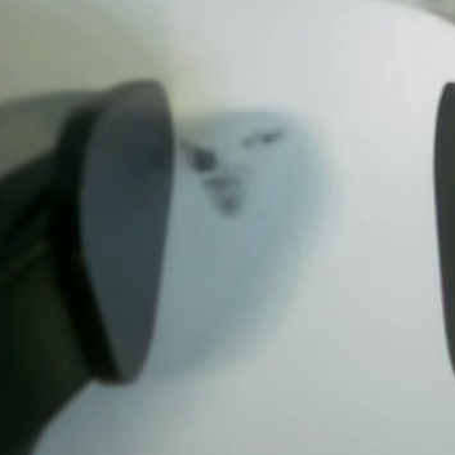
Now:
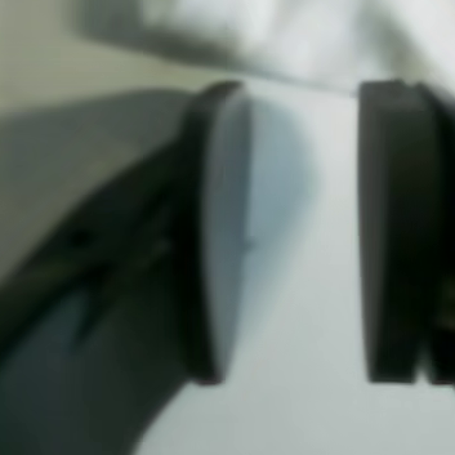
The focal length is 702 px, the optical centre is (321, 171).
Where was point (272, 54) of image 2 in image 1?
out of view
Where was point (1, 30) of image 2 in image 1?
out of view
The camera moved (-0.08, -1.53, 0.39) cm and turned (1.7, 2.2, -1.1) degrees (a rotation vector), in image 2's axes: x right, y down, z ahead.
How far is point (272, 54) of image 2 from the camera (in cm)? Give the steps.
In image 1: out of view, so can't triangulate
Depth by eye ≈ 11.8 cm
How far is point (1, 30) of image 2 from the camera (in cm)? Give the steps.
In image 1: out of view, so can't triangulate
Depth by eye ≈ 10.0 cm
